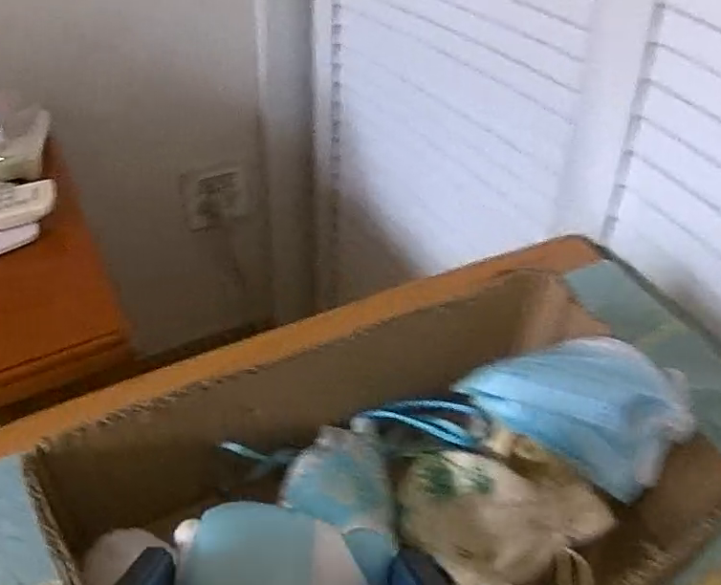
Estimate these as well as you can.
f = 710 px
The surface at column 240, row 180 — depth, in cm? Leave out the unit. 93.7
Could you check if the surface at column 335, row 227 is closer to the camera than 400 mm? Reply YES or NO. NO
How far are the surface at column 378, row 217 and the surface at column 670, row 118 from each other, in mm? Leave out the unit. 480
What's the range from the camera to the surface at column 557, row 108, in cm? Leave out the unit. 52.3
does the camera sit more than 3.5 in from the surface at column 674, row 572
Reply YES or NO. YES
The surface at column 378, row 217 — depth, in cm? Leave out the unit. 84.5
